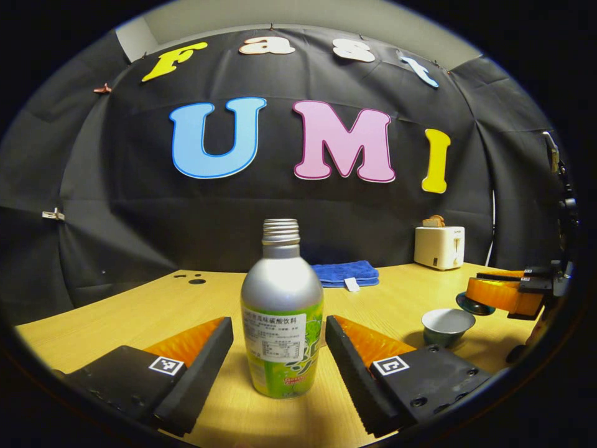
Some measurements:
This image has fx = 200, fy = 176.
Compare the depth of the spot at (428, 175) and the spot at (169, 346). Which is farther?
the spot at (428, 175)

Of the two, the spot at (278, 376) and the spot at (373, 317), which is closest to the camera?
the spot at (278, 376)

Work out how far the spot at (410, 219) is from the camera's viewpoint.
70.3 centimetres

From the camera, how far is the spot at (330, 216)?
64.6 centimetres

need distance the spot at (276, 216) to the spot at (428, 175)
65.2 centimetres

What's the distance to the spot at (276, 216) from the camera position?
62.0 centimetres

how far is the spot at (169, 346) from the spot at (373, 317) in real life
36.3 centimetres

